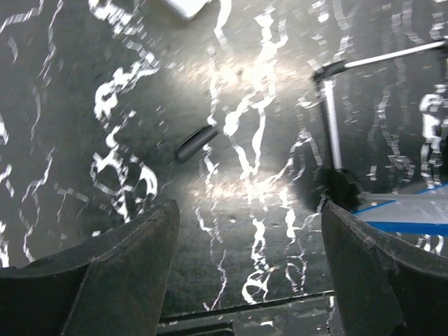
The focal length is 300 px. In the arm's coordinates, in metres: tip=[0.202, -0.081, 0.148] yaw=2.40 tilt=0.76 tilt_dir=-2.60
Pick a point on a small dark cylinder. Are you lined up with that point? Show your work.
Small dark cylinder: pixel (196, 142)
Going straight down, the gripper lands at: (212, 168)
Error right in the picture ≈ -0.014 m
Error up in the picture ≈ 0.025 m
Picture right, in the arm's axes = (cos(yaw), sin(yaw)) = (cos(2.40), sin(2.40)) = (-0.737, 0.675)
Picture up, in the arm's axes = (-sin(yaw), cos(yaw)) = (-0.675, -0.737)
Move = error right × picture right + error up × picture up = -0.014 × (-0.737, 0.675) + 0.025 × (-0.675, -0.737) = (-0.007, -0.028) m
New position = tip + move = (0.202, -0.081) + (-0.007, -0.028) = (0.195, -0.109) m
Distance to move = √((-0.007)² + (-0.028)²) = 0.029 m
Lined up (within 0.02 m)? 0.029 ≥ 0.02, so no
